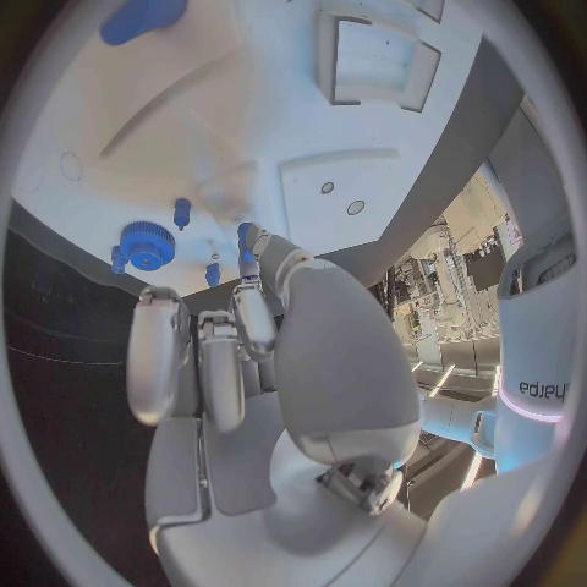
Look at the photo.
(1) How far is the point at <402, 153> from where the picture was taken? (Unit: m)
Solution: Looks like 0.113 m.
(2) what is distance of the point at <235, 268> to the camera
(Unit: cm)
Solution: It's 24.6 cm away.
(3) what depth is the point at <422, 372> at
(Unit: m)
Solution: Close to 2.898 m.
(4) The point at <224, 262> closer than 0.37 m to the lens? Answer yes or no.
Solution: Yes.
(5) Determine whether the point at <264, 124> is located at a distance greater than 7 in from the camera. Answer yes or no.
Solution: No.
